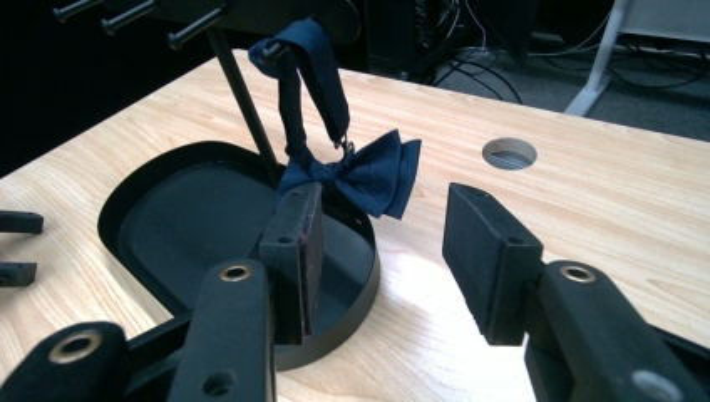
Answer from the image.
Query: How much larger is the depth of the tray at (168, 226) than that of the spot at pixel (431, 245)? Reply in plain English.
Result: Close to 6.5 centimeters.
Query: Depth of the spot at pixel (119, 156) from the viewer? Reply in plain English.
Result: The camera is 47.0 centimeters from the spot at pixel (119, 156).
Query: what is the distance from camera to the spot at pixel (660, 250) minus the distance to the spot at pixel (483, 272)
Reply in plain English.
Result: Around 17.3 centimeters, I think.
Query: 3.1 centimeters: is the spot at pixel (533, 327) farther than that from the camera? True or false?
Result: true
